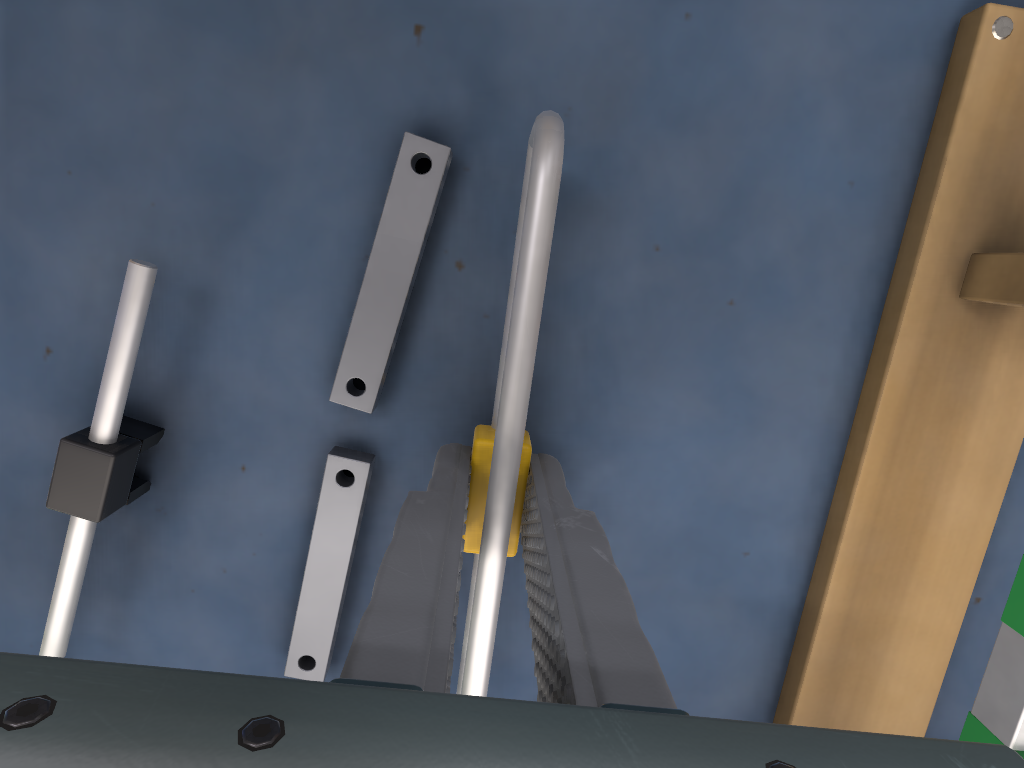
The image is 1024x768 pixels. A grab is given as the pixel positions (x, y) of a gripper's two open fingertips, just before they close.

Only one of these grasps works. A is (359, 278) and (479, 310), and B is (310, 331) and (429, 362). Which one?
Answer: B

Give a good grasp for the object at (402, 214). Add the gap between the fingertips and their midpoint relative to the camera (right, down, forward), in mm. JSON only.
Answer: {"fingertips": [[351, 246], [445, 260]], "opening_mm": 33, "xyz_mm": [-40, -46, 207]}

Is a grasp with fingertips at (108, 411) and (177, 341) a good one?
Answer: No

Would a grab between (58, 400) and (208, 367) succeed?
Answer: Yes

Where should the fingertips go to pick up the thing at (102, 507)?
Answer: [[98, 367], [184, 394]]

